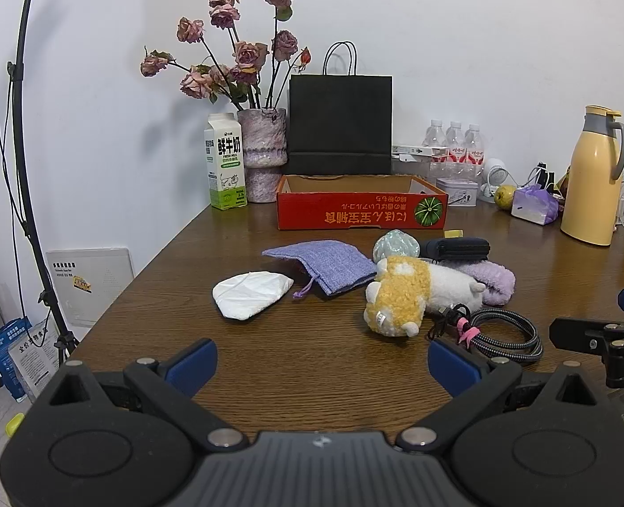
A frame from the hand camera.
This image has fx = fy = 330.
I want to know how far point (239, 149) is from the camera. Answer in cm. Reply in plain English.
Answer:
Seen from the camera, point (239, 149) lies at a depth of 76.7 cm.
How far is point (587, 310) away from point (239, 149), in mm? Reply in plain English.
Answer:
The 3D distance between point (587, 310) and point (239, 149) comes to 775 mm.
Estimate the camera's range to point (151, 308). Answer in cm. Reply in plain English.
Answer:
Point (151, 308) is at a depth of 36.3 cm.
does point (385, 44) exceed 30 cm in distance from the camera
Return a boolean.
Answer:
true
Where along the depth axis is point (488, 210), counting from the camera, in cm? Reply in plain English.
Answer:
Point (488, 210) is at a depth of 78.3 cm.
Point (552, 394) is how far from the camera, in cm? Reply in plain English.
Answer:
The distance from the camera to point (552, 394) is 6.4 cm.
